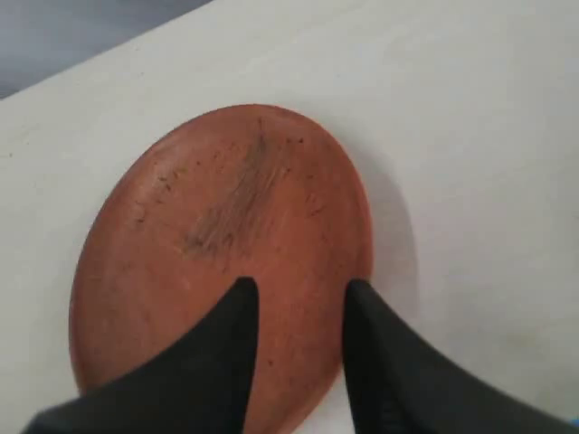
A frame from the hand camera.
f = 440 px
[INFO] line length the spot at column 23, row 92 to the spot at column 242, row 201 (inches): 7.8
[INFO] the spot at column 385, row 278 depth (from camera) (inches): 6.8
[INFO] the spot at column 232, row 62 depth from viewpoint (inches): 9.3
